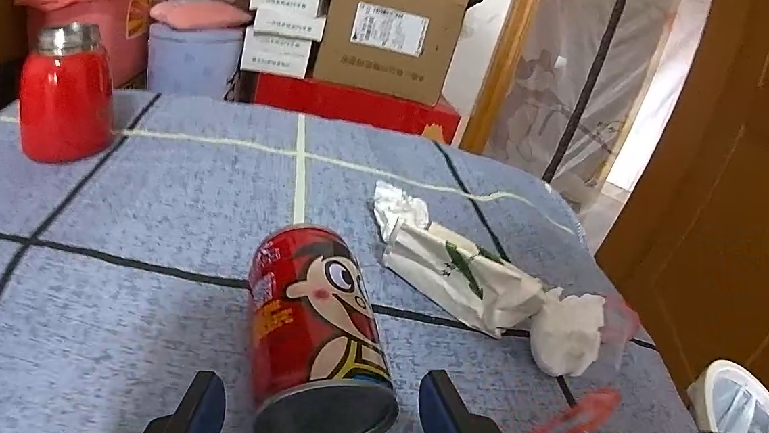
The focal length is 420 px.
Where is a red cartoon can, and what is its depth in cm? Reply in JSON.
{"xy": [316, 331], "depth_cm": 13.7}
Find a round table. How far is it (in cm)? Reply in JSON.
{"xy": [72, 310], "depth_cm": 17.1}
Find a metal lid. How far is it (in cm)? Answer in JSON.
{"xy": [68, 39], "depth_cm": 23.0}
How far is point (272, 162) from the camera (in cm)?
32.1
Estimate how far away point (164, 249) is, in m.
0.219
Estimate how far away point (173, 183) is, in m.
0.270
